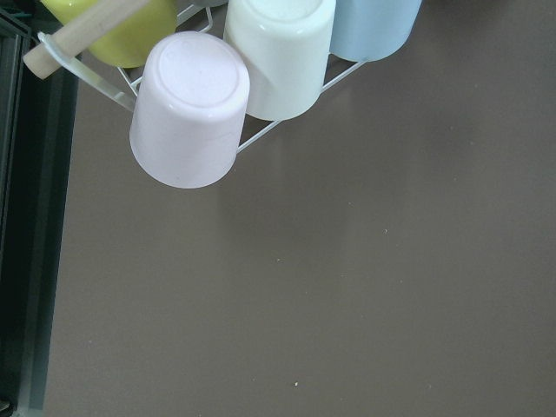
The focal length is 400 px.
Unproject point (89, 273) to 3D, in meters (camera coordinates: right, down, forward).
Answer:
(-0.180, 0.059, 0.384)

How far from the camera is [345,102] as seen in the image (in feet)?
1.221

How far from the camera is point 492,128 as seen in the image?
368 mm

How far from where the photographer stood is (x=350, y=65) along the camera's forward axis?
37.0 centimetres

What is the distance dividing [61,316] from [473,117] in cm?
42.8

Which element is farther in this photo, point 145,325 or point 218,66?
point 145,325

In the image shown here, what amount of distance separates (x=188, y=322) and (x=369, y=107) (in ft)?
0.860

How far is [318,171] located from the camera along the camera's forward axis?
14.73 inches

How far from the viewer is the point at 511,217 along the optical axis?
36.9 centimetres

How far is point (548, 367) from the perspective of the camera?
370 millimetres

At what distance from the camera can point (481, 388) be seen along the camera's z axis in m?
0.373

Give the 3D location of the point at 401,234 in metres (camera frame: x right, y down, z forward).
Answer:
(0.114, 0.022, 0.373)

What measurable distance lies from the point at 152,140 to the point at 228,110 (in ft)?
0.183

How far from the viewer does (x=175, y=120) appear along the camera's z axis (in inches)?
8.87

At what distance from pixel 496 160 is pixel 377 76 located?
0.436 feet

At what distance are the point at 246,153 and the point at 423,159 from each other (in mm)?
163

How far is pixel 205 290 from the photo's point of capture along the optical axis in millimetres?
380

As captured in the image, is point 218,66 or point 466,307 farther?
point 466,307

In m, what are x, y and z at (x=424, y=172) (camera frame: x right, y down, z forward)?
(0.134, -0.035, 0.371)

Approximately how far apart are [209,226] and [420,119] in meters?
0.218
